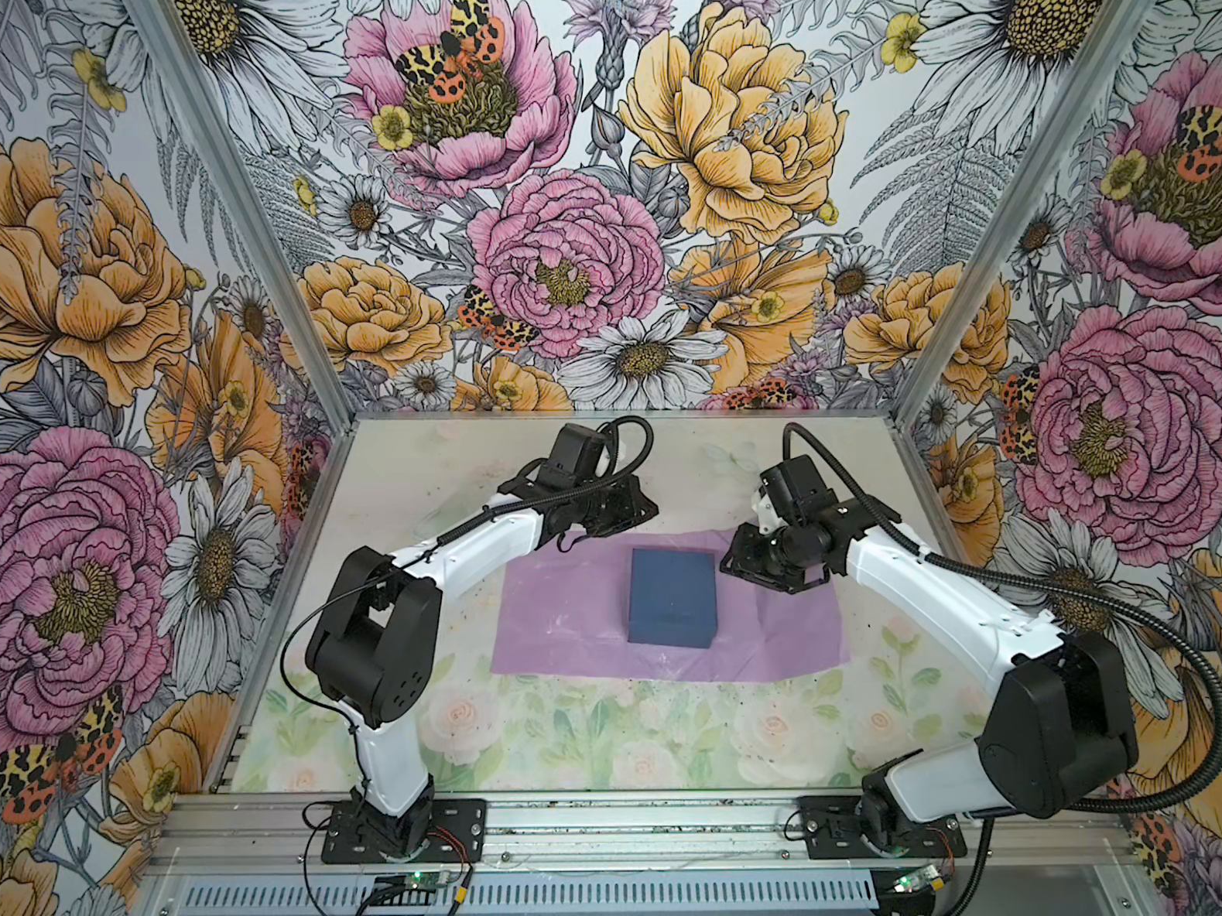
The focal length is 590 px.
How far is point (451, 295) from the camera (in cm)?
107.1
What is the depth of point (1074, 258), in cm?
84.1
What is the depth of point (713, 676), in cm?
87.8
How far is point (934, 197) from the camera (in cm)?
94.5
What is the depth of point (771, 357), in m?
1.189
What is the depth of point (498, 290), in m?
1.066
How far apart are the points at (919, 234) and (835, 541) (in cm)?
67.4
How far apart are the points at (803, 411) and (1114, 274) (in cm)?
58.8
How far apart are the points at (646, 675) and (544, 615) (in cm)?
18.7
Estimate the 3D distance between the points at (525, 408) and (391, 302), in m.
0.347
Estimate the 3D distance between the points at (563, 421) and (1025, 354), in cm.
82.3
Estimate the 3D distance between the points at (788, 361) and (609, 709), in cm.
75.7
